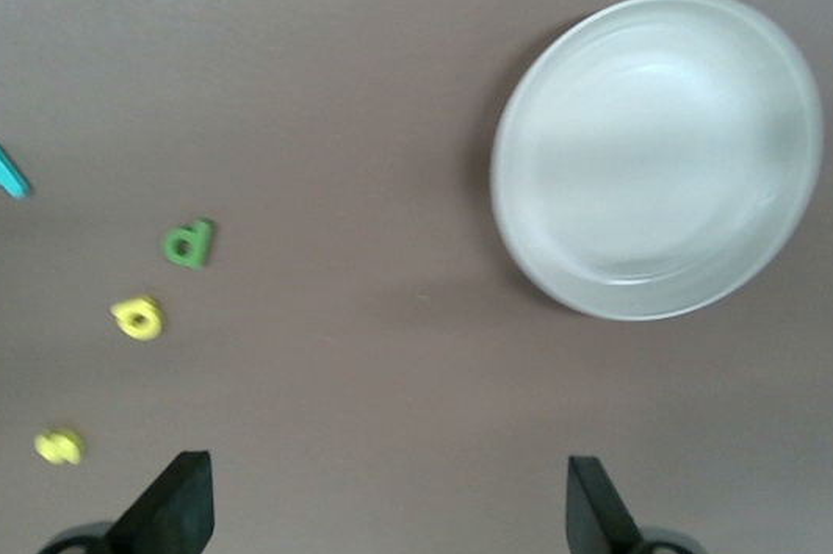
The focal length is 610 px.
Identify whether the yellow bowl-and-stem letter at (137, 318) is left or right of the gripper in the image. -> left
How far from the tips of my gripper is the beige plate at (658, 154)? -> 28.8 centimeters
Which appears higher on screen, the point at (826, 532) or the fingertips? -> the fingertips
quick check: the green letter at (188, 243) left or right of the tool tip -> left
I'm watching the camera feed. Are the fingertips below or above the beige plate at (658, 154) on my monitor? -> below
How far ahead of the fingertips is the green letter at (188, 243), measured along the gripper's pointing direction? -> 22.8 centimeters
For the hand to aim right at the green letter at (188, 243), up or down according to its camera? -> up
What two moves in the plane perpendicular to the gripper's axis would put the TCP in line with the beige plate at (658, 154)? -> 15.3 centimeters right, 9.4 centimeters up
